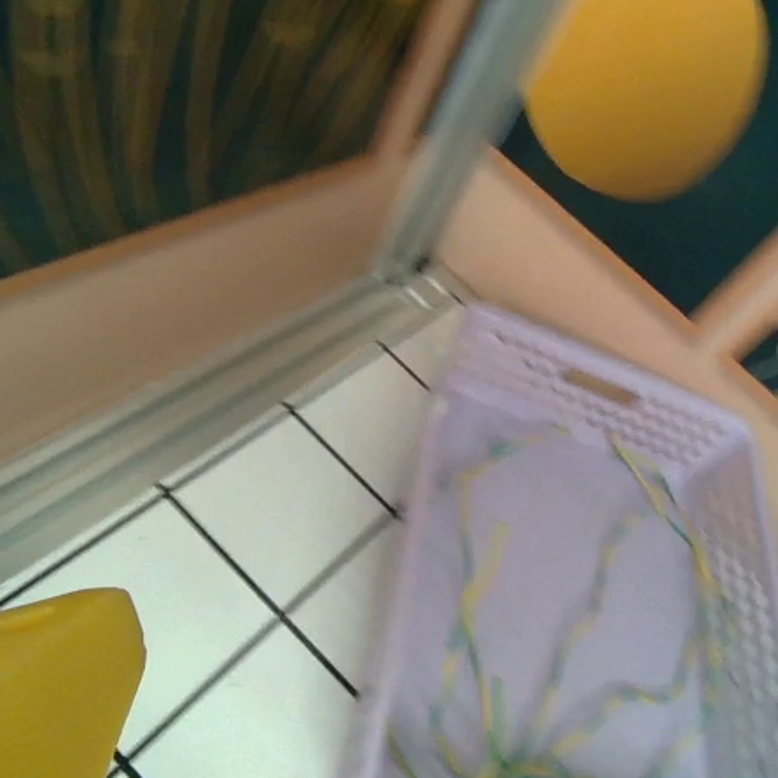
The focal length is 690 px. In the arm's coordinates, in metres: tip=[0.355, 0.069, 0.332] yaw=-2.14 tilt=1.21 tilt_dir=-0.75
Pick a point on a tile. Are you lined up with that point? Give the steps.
Tile: pixel (270, 726)
Going straight down, the gripper lands: below the image
Gap right in the image: about 0.033 m
Gap up in the image: about 0.057 m
Image right, in the arm's axes = (cos(yaw), sin(yaw)) = (cos(-2.14), sin(-2.14)) = (-0.539, -0.842)
Image up, in the arm's axes = (-sin(yaw), cos(yaw)) = (0.842, -0.539)
Move = gap right * image right + gap up * image up = 0.033 * (-0.539, -0.842) + 0.057 * (0.842, -0.539) = (0.030, -0.059) m
Goal = tip + move = (0.355, 0.069) + (0.030, -0.059) = (0.385, 0.010) m
Length of the move = sqrt(0.030^2 + (-0.059)^2) = 0.066 m
Lined up (within 0.02 m)? 0.066 >= 0.02, so no
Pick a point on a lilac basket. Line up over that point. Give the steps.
Lilac basket: pixel (518, 380)
Going straight down, the gripper lands: below the image
Gap right in the image: about 0.169 m
Gap up in the image: about 0.310 m
Image right, in the arm's axes = (cos(yaw), sin(yaw)) = (cos(-2.14), sin(-2.14)) = (-0.539, -0.842)
Image up, in the arm's axes = (-sin(yaw), cos(yaw)) = (0.842, -0.539)
Move = gap right * image right + gap up * image up = 0.169 * (-0.539, -0.842) + 0.310 * (0.842, -0.539) = (0.170, -0.309) m
Goal = tip + move = (0.355, 0.069) + (0.170, -0.309) = (0.525, -0.240) m
Length of the move = sqrt(0.170^2 + (-0.309)^2) = 0.353 m
Lined up before the move (within 0.02 m)? 0.353 >= 0.02, so no
